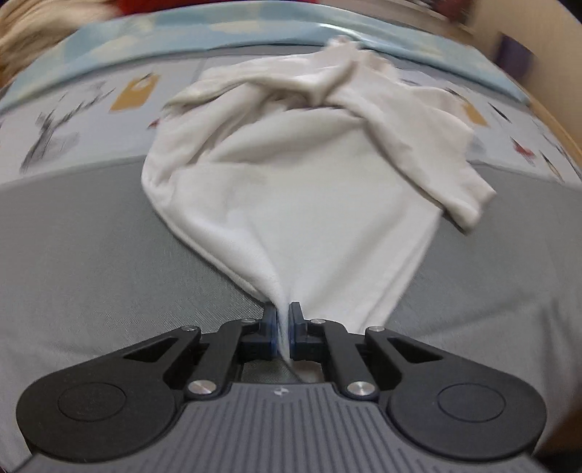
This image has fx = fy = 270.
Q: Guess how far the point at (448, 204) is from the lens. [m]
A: approximately 0.239 m
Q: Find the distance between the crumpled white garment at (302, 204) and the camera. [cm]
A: approximately 22.7 cm
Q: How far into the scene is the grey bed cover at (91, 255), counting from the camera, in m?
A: approximately 0.190 m
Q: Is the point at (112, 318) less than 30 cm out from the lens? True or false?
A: true
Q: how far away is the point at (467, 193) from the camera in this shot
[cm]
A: approximately 24.8 cm
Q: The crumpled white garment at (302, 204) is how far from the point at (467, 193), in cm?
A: approximately 19.1 cm
